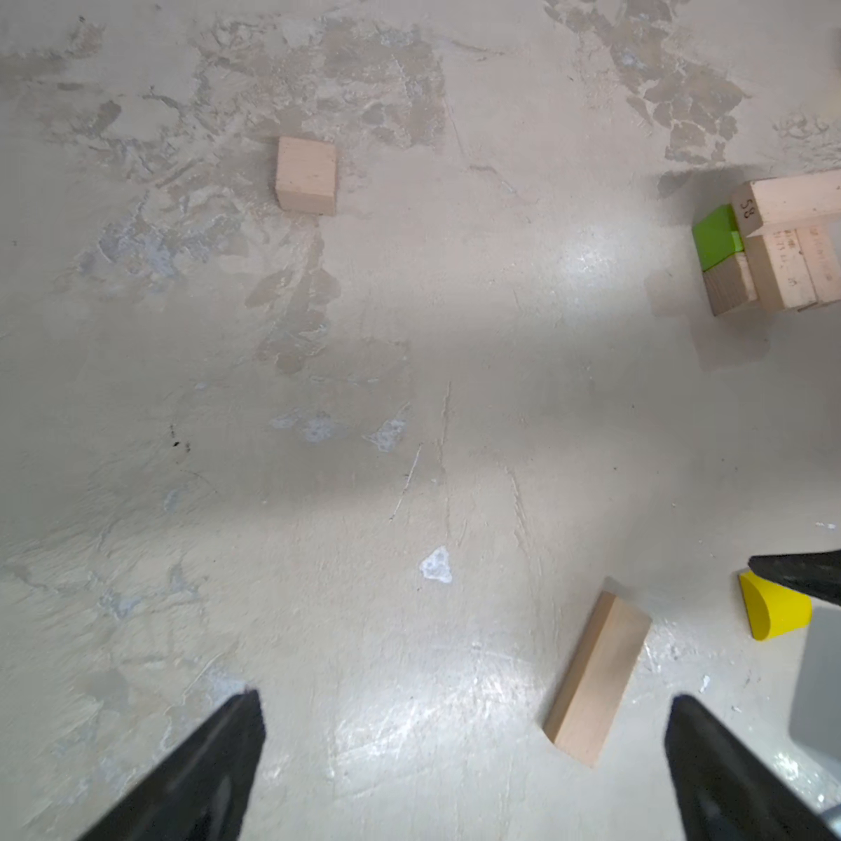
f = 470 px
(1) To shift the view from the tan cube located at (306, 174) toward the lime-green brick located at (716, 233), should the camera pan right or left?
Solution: right
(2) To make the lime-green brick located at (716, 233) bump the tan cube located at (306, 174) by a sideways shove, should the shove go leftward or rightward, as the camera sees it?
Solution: leftward
